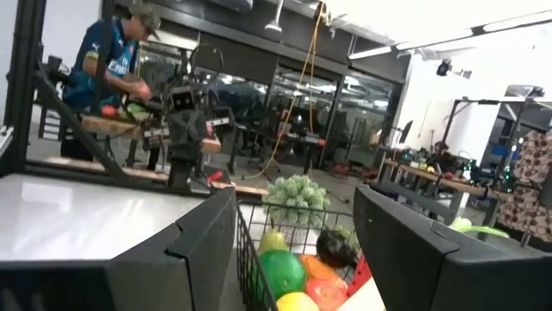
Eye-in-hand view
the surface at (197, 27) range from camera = 4.30m
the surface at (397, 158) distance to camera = 3.73m
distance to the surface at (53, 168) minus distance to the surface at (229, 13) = -3.67m
